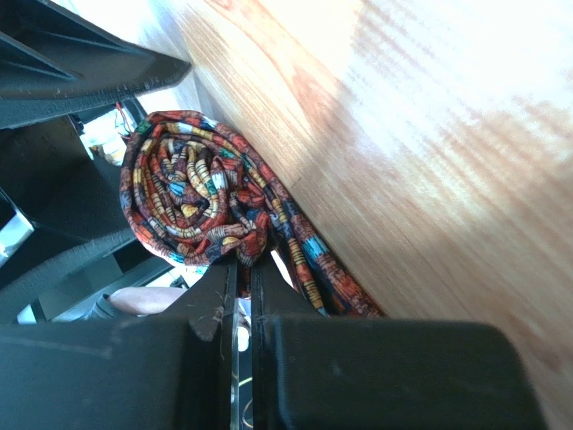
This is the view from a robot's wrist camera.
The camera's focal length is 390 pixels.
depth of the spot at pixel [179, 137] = 5.2 in
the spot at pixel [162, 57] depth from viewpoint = 5.1 in
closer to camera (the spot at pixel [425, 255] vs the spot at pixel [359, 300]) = The spot at pixel [425, 255]
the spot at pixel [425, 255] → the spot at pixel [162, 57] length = 4.3 in
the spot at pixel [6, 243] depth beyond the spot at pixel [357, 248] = 3.2 in
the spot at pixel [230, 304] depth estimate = 3.5 in
